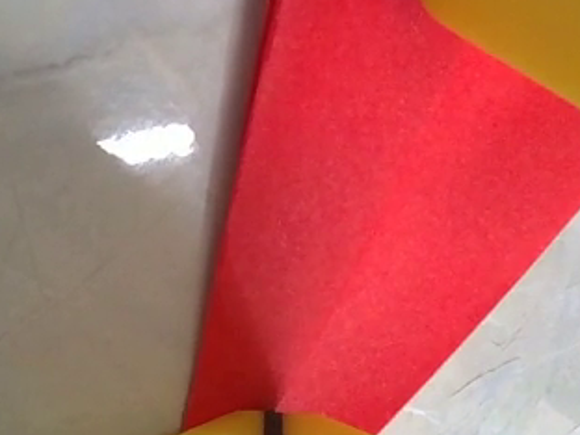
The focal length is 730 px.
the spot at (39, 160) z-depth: 0.060 m.
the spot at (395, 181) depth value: 0.088 m.
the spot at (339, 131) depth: 0.079 m.
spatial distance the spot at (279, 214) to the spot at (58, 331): 0.026 m.
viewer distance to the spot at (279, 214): 0.079 m.
